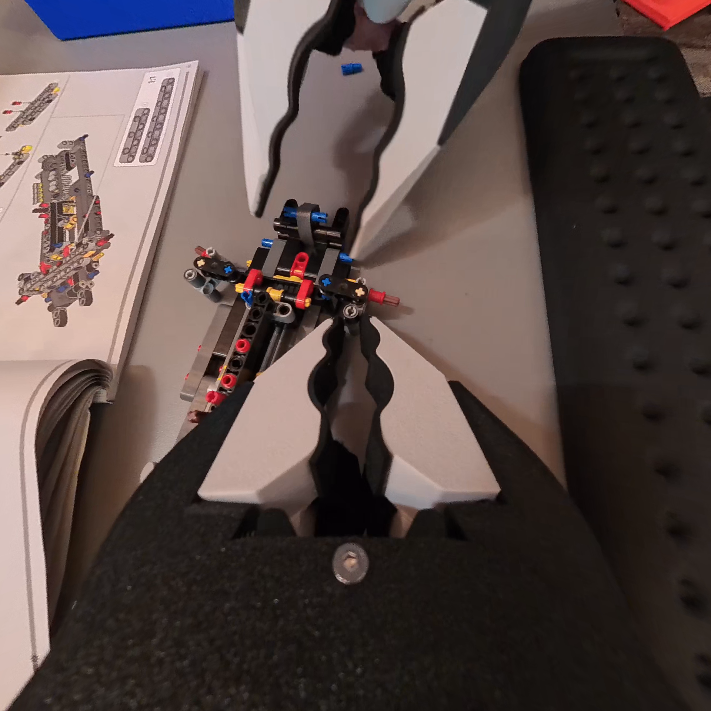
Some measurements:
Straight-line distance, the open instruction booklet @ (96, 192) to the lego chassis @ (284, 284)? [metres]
0.164 m
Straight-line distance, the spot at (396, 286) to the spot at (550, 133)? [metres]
0.137 m
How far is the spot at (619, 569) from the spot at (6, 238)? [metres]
0.370 m
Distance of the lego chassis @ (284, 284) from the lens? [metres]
0.158 m
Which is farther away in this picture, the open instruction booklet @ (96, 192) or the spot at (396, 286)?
the open instruction booklet @ (96, 192)
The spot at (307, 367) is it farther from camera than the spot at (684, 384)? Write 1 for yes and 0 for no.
0
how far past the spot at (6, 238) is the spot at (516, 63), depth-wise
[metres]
0.034 m
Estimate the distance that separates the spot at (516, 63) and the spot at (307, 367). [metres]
0.295 m
